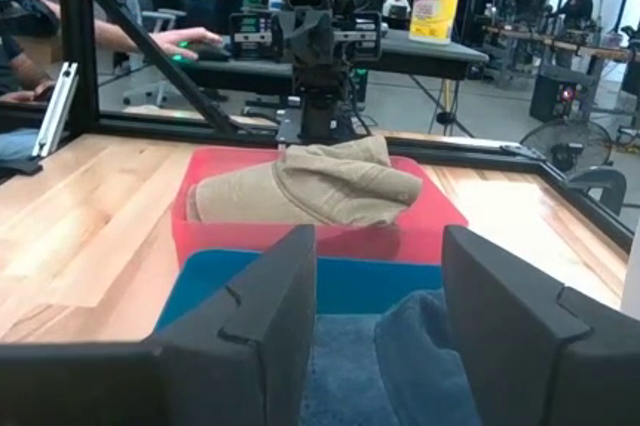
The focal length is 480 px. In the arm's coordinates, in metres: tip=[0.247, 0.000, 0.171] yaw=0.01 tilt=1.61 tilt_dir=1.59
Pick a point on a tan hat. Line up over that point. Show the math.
Tan hat: pixel (333, 184)
Where the gripper would land: below the picture
Gap right in the picture ≈ -0.005 m
Gap up in the picture ≈ 0.311 m
Picture right, in the arm's axes = (cos(yaw), sin(yaw)) = (cos(0.01), sin(0.01)) = (1.000, 0.010)
Picture up, in the arm's axes = (-sin(yaw), cos(yaw)) = (-0.010, 1.000)
Move = gap right · picture right + gap up · picture up = -0.005 · (1.000, 0.010) + 0.311 · (-0.010, 1.000) = (-0.008, 0.311) m
Goal = tip + move = (0.247, 0.000) + (-0.008, 0.311) = (0.239, 0.311) m
Distance to move = √((-0.008)² + 0.311²) = 0.311 m
Lined up before the move (within 0.02 m)? 0.311 ≥ 0.02, so no
